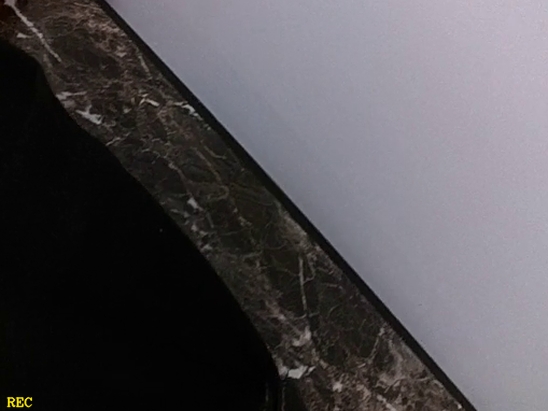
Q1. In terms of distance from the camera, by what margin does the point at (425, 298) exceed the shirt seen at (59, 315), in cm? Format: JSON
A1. {"estimate_cm": 15.5}

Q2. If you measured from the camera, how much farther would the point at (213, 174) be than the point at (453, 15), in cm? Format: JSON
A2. {"estimate_cm": 6.8}

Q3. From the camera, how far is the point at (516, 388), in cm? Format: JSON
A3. {"estimate_cm": 29.4}

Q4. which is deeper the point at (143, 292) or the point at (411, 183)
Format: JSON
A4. {"estimate": "point at (411, 183)"}

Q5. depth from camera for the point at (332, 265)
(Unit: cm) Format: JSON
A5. {"estimate_cm": 29.3}

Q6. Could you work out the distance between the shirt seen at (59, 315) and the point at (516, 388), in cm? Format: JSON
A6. {"estimate_cm": 40.8}

